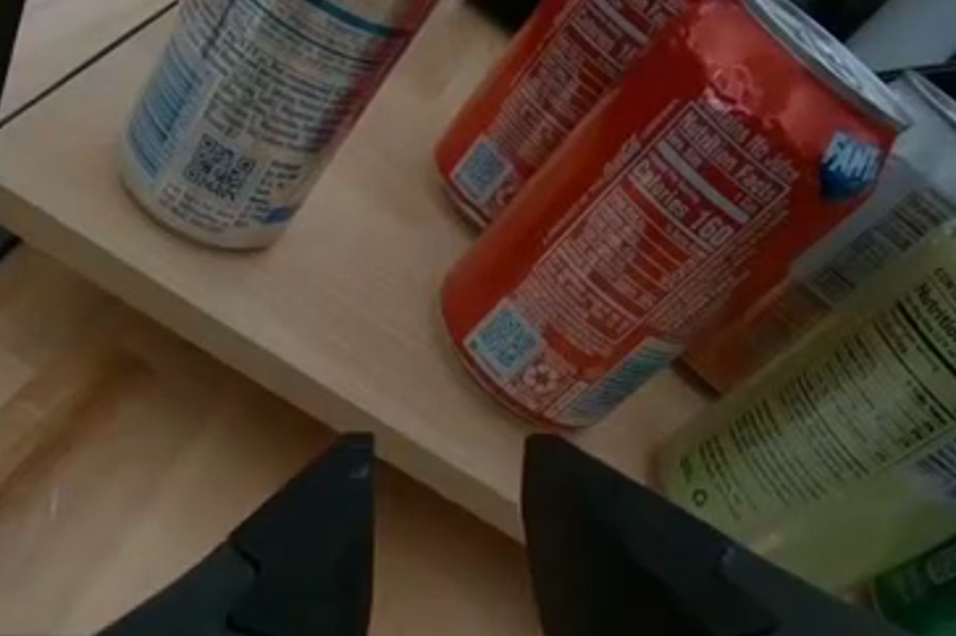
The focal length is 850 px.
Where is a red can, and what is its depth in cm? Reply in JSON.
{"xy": [718, 164], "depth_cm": 19.5}
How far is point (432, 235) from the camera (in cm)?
30.6
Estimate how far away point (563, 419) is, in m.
0.256
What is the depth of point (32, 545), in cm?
20.1
